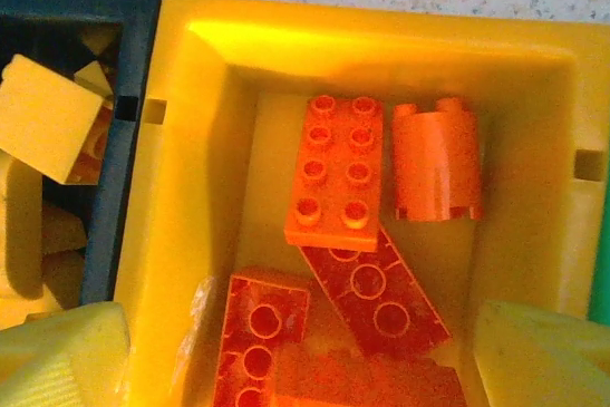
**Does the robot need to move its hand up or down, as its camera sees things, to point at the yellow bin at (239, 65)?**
Move the hand up.

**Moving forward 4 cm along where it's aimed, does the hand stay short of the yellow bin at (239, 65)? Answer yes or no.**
Yes.

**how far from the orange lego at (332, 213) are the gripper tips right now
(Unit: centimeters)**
6.2 cm from the fingertips.

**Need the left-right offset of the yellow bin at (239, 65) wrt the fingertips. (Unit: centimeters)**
Close to 2.1 cm left.

